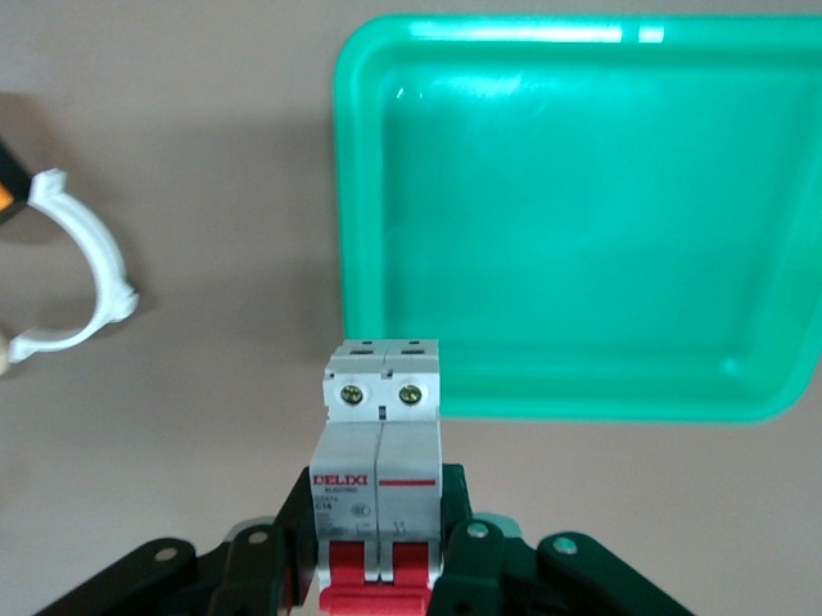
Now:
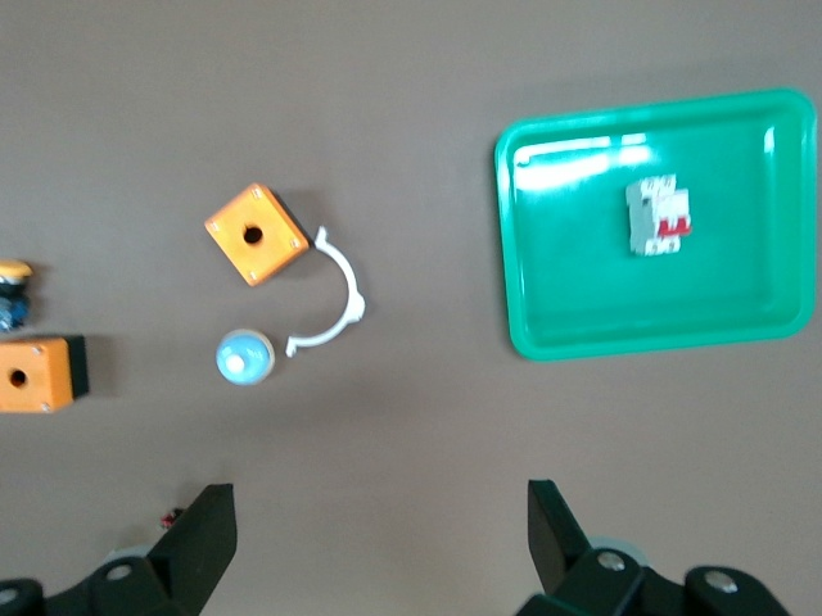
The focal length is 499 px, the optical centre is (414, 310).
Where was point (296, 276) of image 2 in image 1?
[22, 240]
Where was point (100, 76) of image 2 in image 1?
out of view
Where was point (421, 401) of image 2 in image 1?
[232, 430]
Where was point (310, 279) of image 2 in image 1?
[46, 247]
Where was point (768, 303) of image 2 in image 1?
[744, 361]
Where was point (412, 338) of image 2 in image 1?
[215, 348]
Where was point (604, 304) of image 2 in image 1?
[504, 335]
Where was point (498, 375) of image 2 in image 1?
hidden
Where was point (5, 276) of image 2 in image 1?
out of view
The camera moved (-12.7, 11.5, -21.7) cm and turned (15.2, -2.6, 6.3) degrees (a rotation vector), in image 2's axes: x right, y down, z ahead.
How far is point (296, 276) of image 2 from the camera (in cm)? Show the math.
Same point in image 1: (22, 240)
Lens distortion: small
With the camera's turn undone = (22, 240) rotated by (-15.2, 2.6, -6.3) degrees = (56, 414)
Disparity in x = 56 − 296 = -240 px
Pixels from centre = 56 − 414 = -358 px
Depth = (focal length × move right − pixels from centre × move ahead) ÷ disparity = (499 × (-12.7) − (-358) × (-21.7)) ÷ (-240) = (-6337.3 − 7768.6) ÷ (-240) = -14105.9 ÷ (-240) = 58.8 cm
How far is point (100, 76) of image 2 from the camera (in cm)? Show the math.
Same point in image 1: out of view, so can't triangulate
Depth ≈ 55.6 cm
